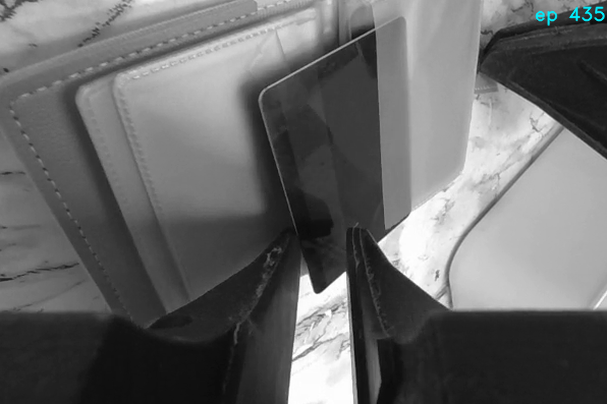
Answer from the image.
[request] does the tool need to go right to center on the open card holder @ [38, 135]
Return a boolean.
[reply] False
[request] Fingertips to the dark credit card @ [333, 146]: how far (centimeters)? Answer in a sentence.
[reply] The straight-line distance between the gripper tips and the dark credit card @ [333, 146] is 3.5cm.
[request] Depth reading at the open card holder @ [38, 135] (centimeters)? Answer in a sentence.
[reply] Looking through the camera, the open card holder @ [38, 135] is about 8.3cm away.
